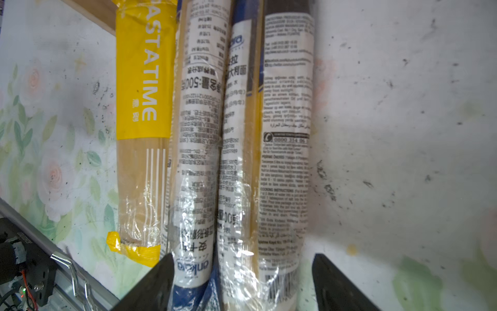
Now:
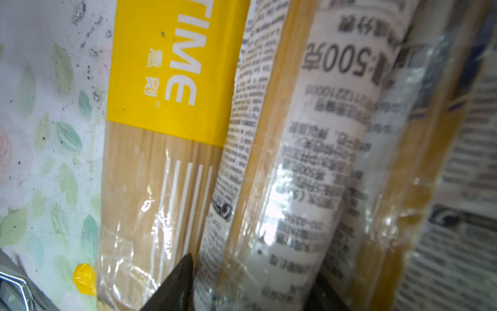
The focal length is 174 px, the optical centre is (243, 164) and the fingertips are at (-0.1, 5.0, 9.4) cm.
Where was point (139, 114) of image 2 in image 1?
[131, 132]
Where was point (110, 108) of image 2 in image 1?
[117, 133]
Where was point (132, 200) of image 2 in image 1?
[133, 177]
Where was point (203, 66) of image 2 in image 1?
[158, 100]
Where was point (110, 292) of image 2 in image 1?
[127, 234]
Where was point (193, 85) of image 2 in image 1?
[154, 111]
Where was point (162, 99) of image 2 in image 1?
[141, 121]
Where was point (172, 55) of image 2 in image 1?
[142, 99]
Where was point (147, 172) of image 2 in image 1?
[138, 159]
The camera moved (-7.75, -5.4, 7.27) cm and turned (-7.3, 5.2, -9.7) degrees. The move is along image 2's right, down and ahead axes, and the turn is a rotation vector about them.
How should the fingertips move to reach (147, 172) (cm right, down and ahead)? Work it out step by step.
In image 1: (138, 159)
Lens distortion: small
With the camera's turn undone = (138, 159) rotated by (7.3, -5.2, 9.7) degrees = (117, 115)
Shift in y = 115 - 172 = -57 px
Pixels from centre = 115 - 164 = -49 px
Depth = (focal length * move down - pixels from centre * move ahead) / shift = (174 * (-5.4) - (-49) * 7.27) / (-57) = (-939.6 - (-356.23)) / (-57) = -583.37 / (-57) = 10.2 cm
Right of the camera = (x - centre x) * depth / focal length = (147 - 243) * 10.2 / 174 = -5.6 cm
Down from the camera = (y - centre y) * depth / focal length = (172 - 164) * 10.2 / 174 = 0.5 cm
From the fingertips = (right, down, depth) - fingertips = (-5.6, 0.5, 10.2) - (-0.1, 5.0, 9.4) = (-5.5, -4.5, 0.8) cm
Between the fingers? no
